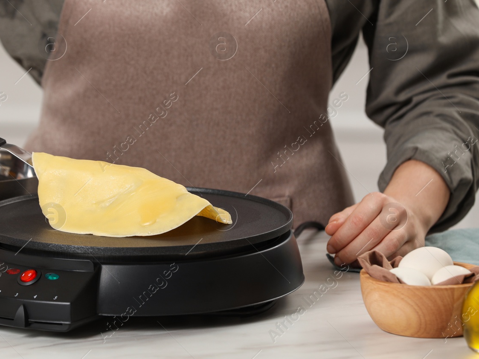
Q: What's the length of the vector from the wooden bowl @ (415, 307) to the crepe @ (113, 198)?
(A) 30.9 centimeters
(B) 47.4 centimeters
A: A
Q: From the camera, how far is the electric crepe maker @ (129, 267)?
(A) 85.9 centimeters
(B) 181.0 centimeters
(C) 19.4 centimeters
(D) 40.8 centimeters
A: A
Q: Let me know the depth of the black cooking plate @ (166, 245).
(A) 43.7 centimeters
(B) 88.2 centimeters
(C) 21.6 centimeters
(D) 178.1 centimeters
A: B
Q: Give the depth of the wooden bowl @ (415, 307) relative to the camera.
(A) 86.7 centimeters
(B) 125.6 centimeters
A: A
